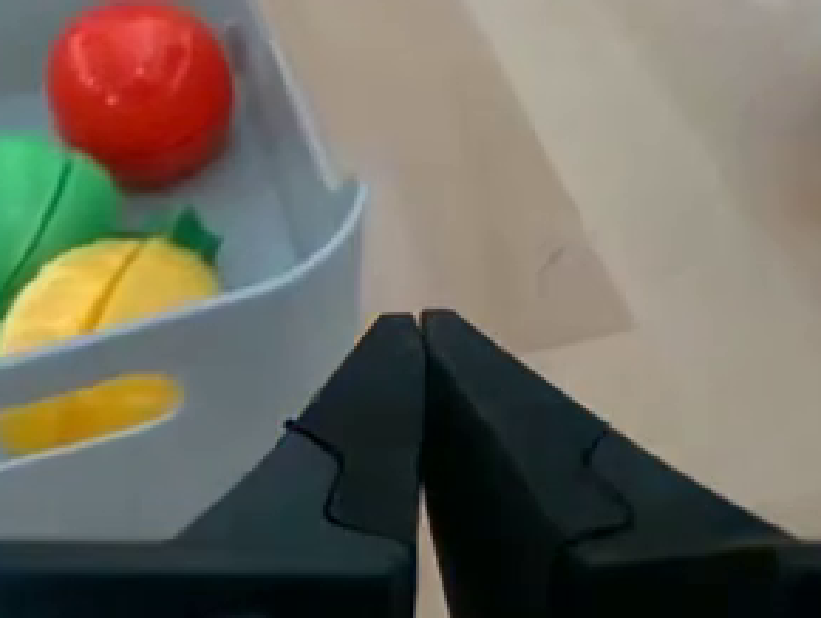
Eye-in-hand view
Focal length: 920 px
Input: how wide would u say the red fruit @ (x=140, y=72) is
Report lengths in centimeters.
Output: Somewhere near 5.0 cm.
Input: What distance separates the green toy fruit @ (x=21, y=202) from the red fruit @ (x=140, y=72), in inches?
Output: Best guess: 2.1 in.
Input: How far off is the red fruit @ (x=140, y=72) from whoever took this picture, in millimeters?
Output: That's 243 mm.
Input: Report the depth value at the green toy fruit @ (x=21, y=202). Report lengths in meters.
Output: It's roughly 0.208 m from the lens.
